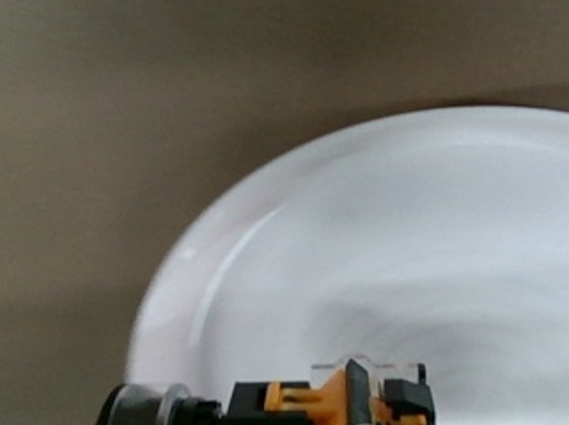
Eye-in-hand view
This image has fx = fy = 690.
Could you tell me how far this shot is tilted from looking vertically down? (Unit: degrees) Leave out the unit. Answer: 26
